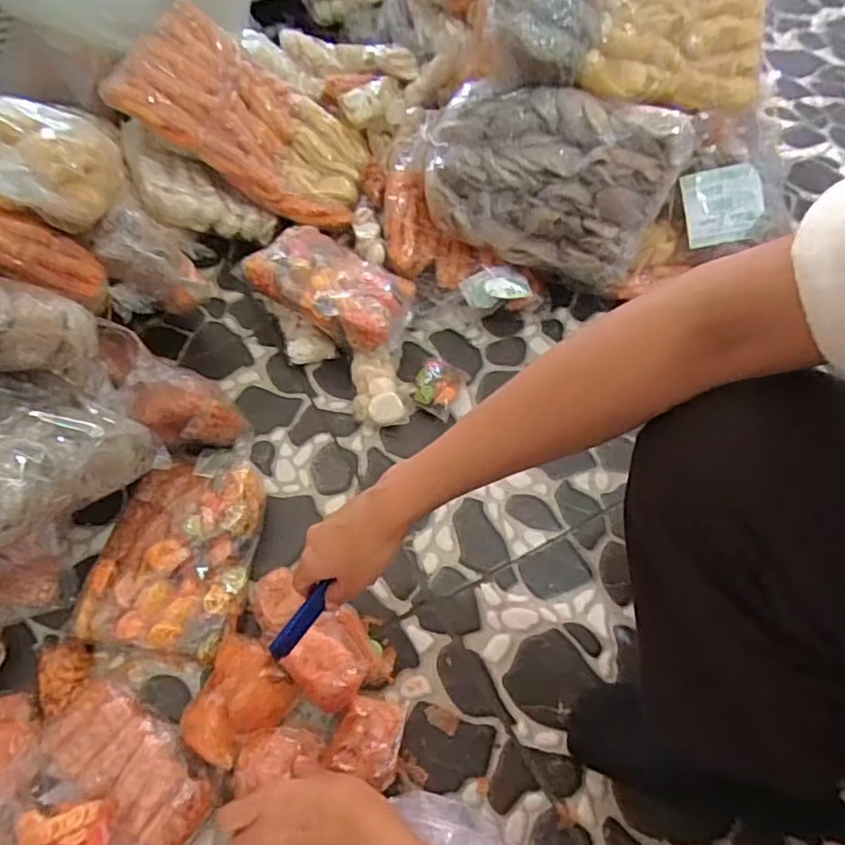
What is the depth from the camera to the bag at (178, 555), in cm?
59.6
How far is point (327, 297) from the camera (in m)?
0.73
